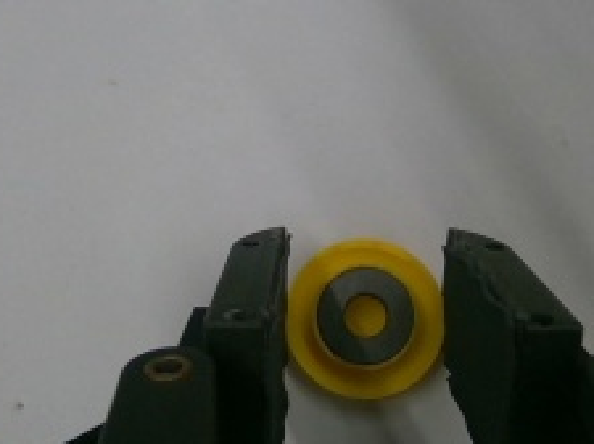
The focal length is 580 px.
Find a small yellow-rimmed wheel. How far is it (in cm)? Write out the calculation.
Pixel: (365, 321)
Opposite edges: (365, 239), (365, 397)
Apparent span = 397 - 239 = 158 px
Physical span ≈ 2.7 cm
Distance = focal length × physical span / apparent span = 580 × 2.7 / 158 = 9.9 cm
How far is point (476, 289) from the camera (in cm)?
8.1
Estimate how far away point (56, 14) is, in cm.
14.3
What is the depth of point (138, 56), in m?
0.138
